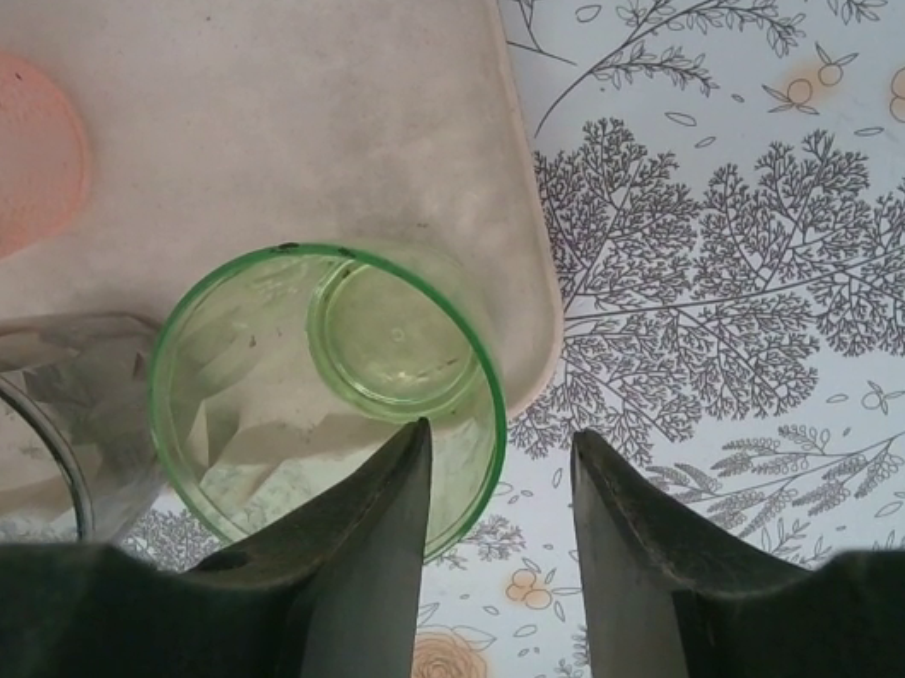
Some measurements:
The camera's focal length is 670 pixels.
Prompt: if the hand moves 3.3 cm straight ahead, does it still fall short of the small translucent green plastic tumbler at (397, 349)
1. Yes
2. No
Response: 1

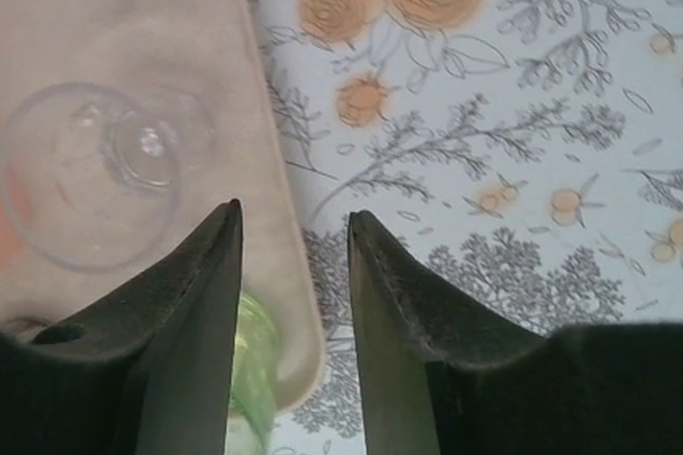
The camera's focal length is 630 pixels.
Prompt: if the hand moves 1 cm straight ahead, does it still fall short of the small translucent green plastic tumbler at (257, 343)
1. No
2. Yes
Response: 2

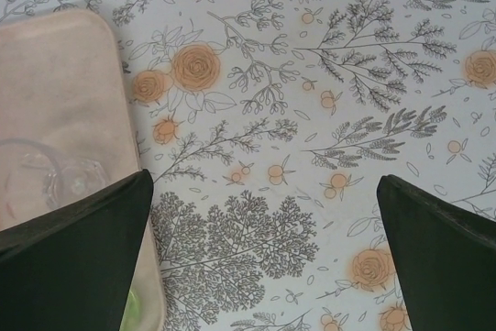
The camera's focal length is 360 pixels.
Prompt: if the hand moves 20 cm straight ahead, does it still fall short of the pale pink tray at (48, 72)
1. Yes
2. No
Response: 2

